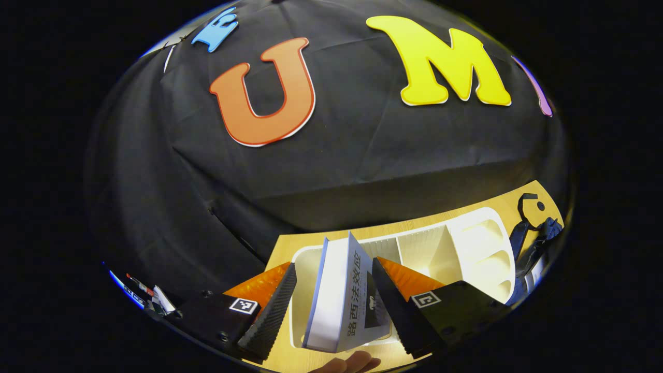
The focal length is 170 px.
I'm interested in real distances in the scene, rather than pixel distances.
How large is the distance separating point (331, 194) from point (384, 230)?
194mm

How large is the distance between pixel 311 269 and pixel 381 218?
0.275 meters

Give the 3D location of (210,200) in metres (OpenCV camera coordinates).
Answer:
(-0.443, 0.047, 0.483)

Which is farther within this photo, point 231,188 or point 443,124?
point 231,188

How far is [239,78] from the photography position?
10.25 inches

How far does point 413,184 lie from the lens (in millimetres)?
354

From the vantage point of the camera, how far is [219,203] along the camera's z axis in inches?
19.55

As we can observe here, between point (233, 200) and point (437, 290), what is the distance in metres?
0.584

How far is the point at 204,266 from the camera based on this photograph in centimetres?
43.2

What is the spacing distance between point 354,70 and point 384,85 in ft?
0.233

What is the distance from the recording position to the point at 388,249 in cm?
22.7

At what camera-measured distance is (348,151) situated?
0.346 meters

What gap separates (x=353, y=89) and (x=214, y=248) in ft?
2.426

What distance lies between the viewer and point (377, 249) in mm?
228

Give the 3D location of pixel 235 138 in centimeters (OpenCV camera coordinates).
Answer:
(-24.2, -14.7, 34.9)

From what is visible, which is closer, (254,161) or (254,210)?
(254,161)

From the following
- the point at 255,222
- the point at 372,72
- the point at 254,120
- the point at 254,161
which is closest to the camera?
the point at 372,72

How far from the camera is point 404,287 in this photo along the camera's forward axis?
81 mm

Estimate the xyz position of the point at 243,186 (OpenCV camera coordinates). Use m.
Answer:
(-0.254, -0.009, 0.430)

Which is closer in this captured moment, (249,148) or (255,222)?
(249,148)

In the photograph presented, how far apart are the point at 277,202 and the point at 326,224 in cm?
16.0

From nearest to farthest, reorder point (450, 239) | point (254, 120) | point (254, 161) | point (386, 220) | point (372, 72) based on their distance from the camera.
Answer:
point (450, 239)
point (372, 72)
point (254, 120)
point (254, 161)
point (386, 220)

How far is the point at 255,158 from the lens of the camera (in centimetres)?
37.8
